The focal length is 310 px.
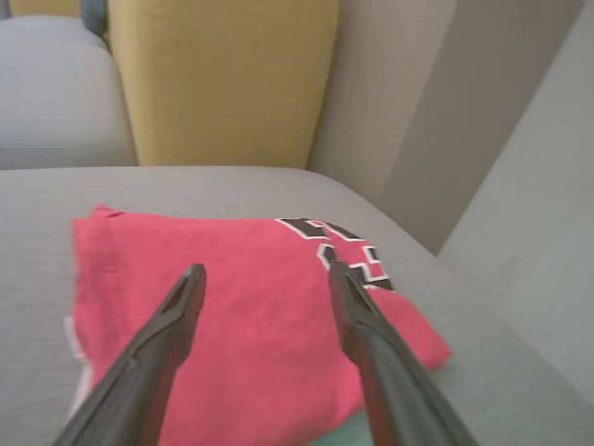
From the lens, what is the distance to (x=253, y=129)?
0.52 m

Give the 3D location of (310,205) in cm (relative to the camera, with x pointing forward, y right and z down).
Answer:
(37.5, 1.5, -2.1)

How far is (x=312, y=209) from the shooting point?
36.7 centimetres

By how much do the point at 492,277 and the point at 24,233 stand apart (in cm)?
73.8

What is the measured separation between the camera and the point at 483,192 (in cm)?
63.9

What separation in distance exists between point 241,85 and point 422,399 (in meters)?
0.49

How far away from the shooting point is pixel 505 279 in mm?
613

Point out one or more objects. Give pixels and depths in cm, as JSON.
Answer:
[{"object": "folded red jersey garment", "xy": [163, 248], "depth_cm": 17.2}]

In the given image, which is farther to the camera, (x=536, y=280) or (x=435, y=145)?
(x=536, y=280)

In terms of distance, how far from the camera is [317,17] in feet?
1.57

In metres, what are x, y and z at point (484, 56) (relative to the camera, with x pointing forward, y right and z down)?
(0.451, 0.253, -0.226)

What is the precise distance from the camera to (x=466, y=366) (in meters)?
0.21

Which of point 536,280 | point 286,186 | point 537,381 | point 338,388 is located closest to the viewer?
point 338,388

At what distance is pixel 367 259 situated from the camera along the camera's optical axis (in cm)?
25.0

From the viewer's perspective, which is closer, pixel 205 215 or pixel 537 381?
pixel 537 381

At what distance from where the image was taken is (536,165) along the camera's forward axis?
564 mm

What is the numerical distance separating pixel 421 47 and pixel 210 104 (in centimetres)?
29.9

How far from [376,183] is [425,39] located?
0.20m
